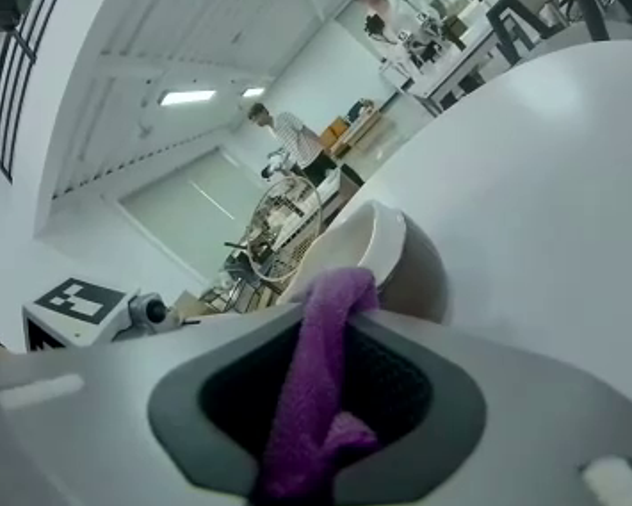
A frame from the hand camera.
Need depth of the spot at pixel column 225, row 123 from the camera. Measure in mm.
The camera is 5694mm from the spot at pixel column 225, row 123.
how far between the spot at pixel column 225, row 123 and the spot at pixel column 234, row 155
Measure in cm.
About 79.7cm apart.
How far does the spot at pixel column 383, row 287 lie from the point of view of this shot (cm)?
Roughly 14.2cm.
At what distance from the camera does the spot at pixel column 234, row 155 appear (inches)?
I'd say 238.5in.
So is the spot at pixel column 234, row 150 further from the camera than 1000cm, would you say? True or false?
False
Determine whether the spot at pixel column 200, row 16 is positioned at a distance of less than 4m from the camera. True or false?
True
